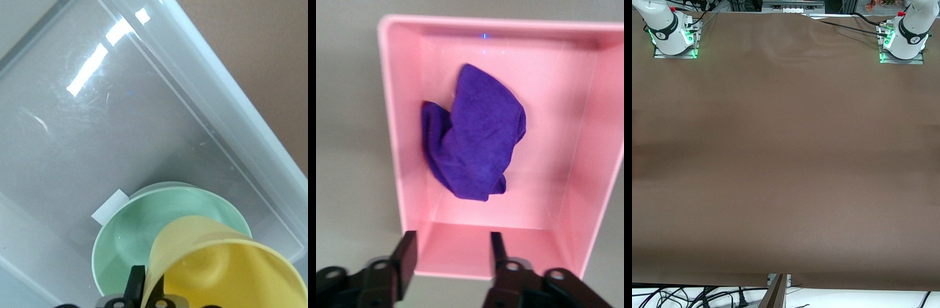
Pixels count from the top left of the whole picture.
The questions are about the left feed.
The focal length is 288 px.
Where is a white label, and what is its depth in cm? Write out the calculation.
Pixel: (106, 209)
Edge pixels: (96, 221), (124, 193)
Size in pixels = √((124 − 96)² + (221 − 193)²) = 40 px
Actual size ≈ 3.6 cm
Depth = focal length × actual size / size in pixels = 288 × 3.6 / 40 = 25.9 cm
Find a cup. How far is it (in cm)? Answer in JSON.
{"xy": [237, 289], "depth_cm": 20.4}
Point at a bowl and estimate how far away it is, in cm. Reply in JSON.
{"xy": [122, 240], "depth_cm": 24.9}
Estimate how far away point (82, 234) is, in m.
0.256
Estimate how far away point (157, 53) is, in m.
0.210
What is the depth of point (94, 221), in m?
0.253
